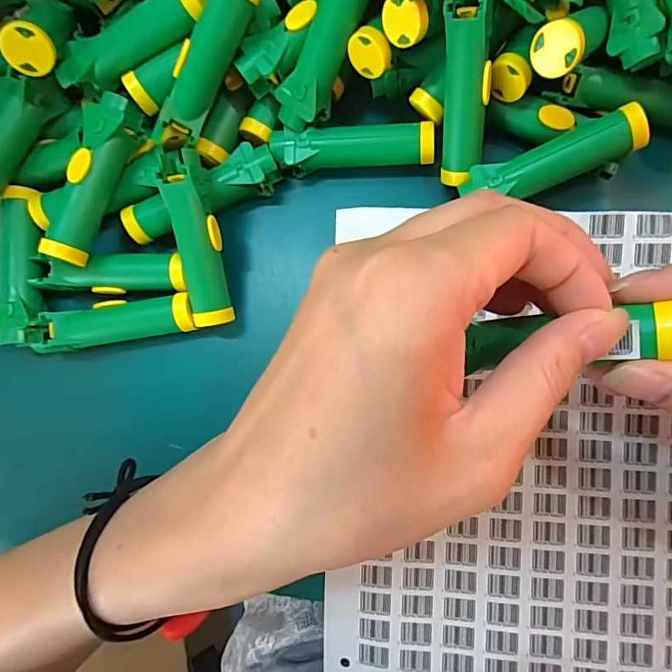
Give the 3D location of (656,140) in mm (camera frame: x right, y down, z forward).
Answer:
(158, -96, 218)

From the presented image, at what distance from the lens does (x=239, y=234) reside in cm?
26.1

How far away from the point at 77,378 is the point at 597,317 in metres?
0.334

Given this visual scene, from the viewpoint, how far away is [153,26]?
9.31 inches

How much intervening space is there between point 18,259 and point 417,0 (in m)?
0.225

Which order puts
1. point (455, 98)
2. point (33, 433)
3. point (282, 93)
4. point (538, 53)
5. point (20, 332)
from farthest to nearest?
1. point (33, 433)
2. point (20, 332)
3. point (282, 93)
4. point (455, 98)
5. point (538, 53)

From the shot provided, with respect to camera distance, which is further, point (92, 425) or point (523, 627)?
point (92, 425)

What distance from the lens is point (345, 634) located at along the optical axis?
228 millimetres

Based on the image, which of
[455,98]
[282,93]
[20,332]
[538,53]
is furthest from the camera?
[20,332]

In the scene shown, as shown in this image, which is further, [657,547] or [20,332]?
[20,332]

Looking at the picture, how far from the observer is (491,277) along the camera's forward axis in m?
0.109

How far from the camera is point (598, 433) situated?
208mm

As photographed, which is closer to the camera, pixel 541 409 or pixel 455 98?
pixel 541 409

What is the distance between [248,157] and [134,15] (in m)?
0.080

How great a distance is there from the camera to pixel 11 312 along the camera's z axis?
0.835 feet

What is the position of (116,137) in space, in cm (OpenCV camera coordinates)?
(-10.1, -9.3, 23.6)

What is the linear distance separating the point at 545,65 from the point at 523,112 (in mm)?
34

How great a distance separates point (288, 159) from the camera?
23.6 centimetres

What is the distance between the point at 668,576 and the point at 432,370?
190 millimetres

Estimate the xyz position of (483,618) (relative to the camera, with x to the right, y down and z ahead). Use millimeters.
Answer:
(71, 133, 214)

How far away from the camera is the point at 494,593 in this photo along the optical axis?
0.213 meters

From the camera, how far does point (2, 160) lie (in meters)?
0.254
